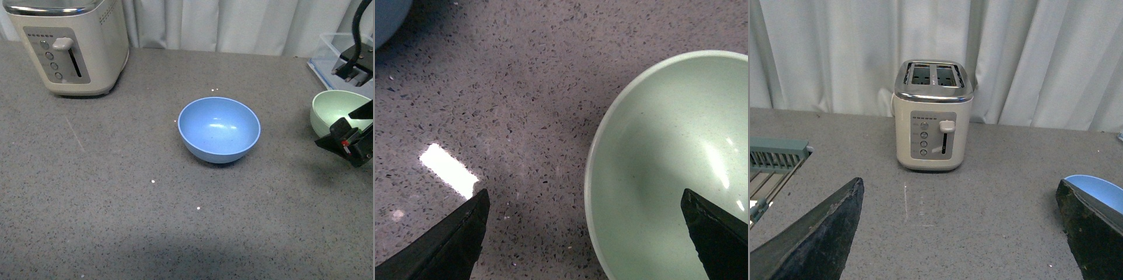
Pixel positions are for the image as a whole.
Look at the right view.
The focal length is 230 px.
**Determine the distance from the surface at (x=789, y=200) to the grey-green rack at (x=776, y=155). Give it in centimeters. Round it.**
Approximately 21 centimeters

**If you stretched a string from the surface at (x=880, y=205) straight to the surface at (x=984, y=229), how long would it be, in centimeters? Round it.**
Approximately 19 centimeters

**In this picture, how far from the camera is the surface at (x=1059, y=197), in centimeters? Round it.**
Approximately 10 centimeters

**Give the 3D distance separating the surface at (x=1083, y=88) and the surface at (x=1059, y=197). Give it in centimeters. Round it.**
Approximately 68 centimeters

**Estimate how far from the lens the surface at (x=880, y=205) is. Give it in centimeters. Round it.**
Approximately 43 centimeters

